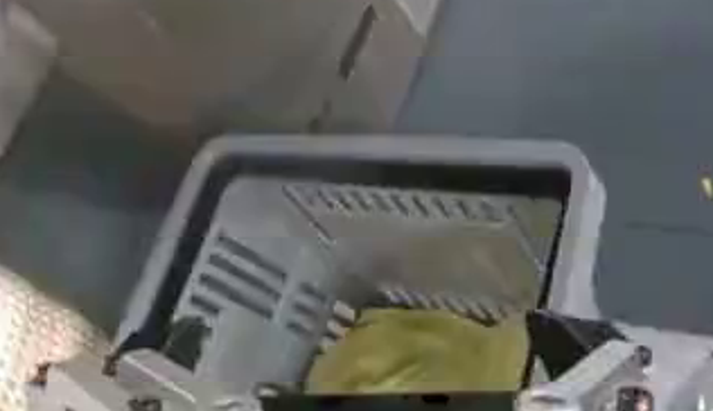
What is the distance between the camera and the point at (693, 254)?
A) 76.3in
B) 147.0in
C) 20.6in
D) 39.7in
C)
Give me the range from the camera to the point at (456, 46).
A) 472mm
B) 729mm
B)
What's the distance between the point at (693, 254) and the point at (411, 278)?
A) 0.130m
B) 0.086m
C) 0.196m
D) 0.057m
C)
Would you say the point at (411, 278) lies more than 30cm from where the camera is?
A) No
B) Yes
B)
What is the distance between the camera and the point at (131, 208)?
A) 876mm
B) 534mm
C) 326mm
A)
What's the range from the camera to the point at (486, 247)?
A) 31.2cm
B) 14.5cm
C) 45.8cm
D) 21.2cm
C)
